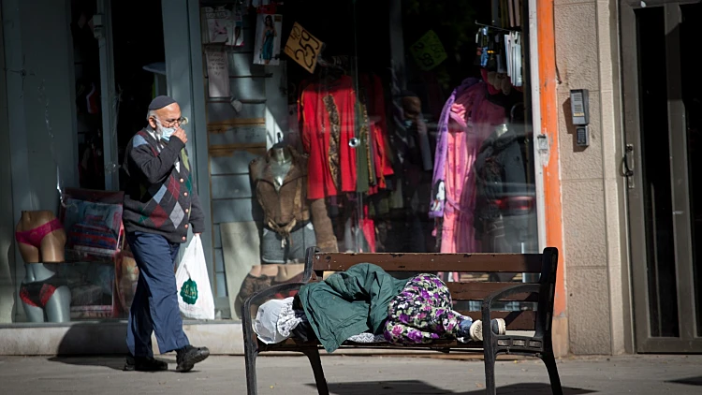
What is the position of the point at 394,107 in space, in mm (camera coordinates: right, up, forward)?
(347, 721, 16359)

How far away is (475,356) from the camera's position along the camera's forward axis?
15.0 m

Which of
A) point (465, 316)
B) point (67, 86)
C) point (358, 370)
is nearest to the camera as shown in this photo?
point (465, 316)

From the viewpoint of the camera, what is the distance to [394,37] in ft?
53.3

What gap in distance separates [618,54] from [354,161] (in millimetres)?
2670

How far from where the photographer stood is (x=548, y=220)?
14773mm

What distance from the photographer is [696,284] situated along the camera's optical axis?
14.7m

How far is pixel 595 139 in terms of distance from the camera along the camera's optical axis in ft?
48.4

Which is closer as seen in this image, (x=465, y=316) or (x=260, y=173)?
(x=465, y=316)

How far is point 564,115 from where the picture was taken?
1483 centimetres

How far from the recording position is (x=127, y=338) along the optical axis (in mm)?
14391

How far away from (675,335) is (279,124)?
384 centimetres

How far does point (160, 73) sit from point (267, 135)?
39.6 inches

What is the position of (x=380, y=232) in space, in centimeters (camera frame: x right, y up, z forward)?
(24, -28, 1642)

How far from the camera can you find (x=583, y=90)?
1470 centimetres

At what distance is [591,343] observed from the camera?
1477 centimetres

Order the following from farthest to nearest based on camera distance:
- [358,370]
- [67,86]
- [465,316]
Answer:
[67,86] > [358,370] > [465,316]

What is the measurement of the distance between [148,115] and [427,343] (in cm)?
470

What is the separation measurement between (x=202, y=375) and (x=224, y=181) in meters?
3.07

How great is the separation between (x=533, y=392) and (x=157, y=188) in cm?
332

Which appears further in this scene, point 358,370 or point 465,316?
point 358,370

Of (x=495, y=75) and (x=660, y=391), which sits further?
(x=495, y=75)

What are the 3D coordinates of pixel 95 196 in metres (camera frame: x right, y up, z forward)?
(-2.13, 0.01, 17.09)
